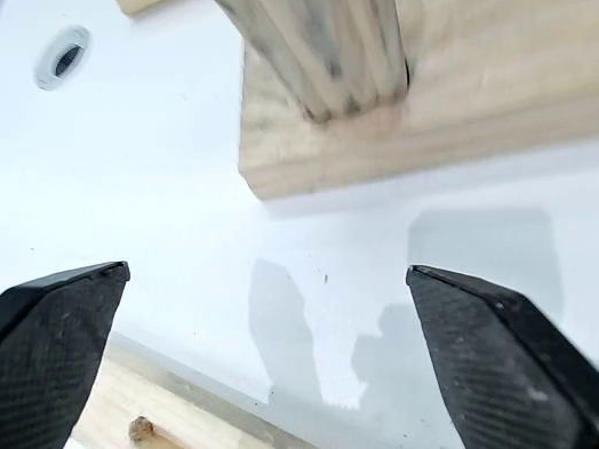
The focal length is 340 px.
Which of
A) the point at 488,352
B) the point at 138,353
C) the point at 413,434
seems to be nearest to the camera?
the point at 488,352

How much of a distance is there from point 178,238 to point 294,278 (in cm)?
6.9

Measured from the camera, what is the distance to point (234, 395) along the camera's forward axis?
0.137 metres

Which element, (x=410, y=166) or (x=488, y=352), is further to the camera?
(x=410, y=166)

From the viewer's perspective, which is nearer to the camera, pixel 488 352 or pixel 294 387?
pixel 488 352

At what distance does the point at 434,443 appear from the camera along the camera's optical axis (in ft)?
0.360

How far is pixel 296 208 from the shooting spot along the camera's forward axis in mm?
164

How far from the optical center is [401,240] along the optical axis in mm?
142

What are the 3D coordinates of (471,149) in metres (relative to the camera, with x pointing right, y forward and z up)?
(0.064, 0.139, 0.028)

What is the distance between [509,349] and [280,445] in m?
0.082

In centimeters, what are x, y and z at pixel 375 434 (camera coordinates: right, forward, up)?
(2.6, 11.6, -7.3)

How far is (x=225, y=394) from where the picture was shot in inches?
5.44

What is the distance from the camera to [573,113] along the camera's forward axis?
0.123 metres

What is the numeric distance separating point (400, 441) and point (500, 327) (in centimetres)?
7.5

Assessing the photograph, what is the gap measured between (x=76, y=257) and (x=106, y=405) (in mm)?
102

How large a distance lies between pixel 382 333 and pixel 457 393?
0.056 meters

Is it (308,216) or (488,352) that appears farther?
(308,216)

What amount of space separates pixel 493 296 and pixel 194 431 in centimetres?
10.6

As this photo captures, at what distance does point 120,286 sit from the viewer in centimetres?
9.2

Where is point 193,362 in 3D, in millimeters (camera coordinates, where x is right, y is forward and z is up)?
(-48, 148, -62)

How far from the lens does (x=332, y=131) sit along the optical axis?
14.0cm

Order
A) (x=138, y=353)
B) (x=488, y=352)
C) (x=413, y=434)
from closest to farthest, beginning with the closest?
(x=488, y=352), (x=413, y=434), (x=138, y=353)

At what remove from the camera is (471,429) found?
0.070m
